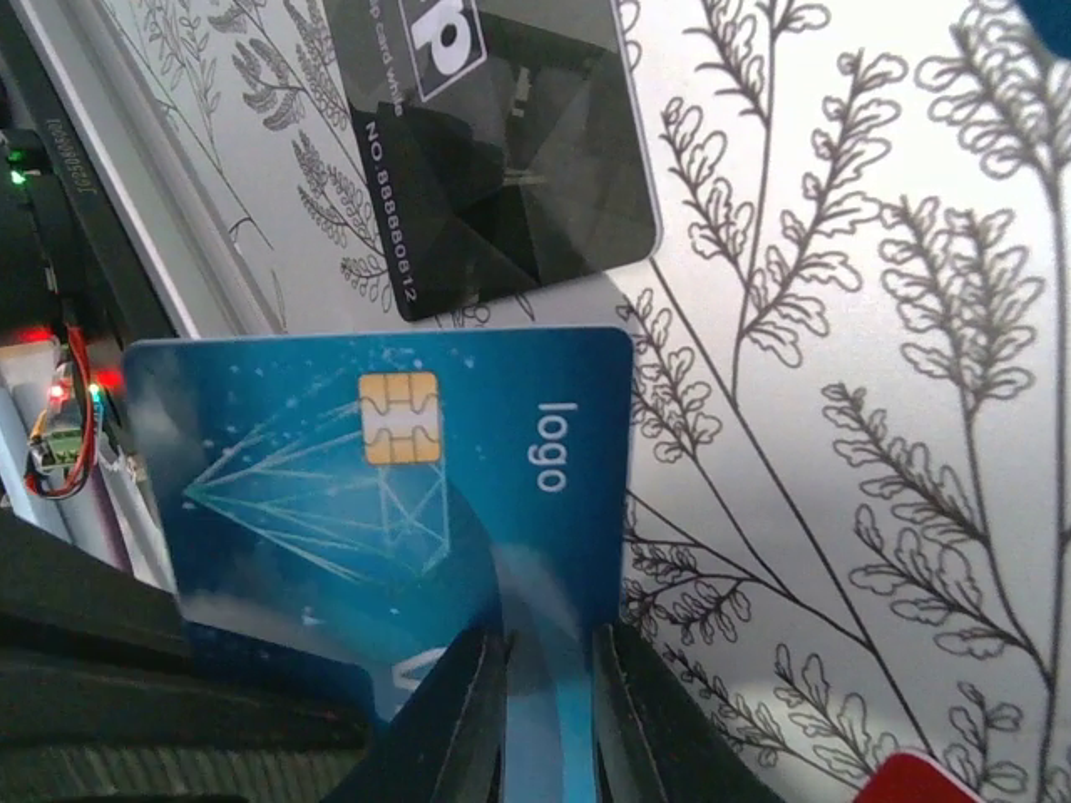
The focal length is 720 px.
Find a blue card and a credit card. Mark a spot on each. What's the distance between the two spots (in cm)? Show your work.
Blue card: at (387, 469), depth ≈ 8.0 cm
Credit card: at (486, 79), depth ≈ 8.7 cm
Gap across the image ≈ 4.8 cm
Depth gap = 8.7 - 8.0 = 0.7 cm
Total distance = √(gap across the image² + depth gap²) = √(4.8² + 0.7²) = 4.9 cm
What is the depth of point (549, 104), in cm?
8.1
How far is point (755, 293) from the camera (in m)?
0.07
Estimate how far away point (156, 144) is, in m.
0.18
